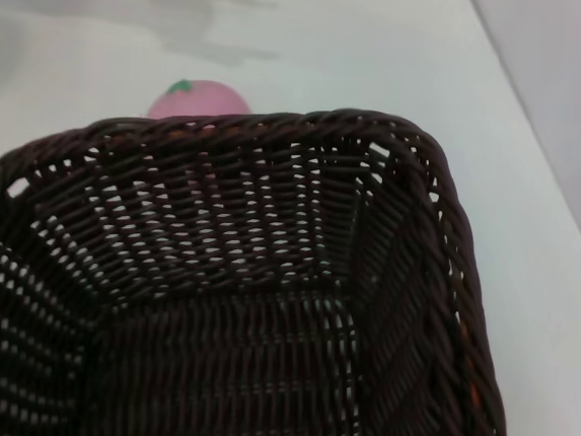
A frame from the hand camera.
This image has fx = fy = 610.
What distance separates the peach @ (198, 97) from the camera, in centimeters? The peach @ (198, 97) sits about 46.6 centimeters away.
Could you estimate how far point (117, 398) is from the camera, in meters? The camera is 0.336 meters from point (117, 398).
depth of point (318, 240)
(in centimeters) That's 35.4 centimeters.
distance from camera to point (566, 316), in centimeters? Estimated at 38.7 centimeters.
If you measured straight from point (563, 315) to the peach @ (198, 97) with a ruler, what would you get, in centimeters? 29.7 centimeters
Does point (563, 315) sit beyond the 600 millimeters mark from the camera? No.
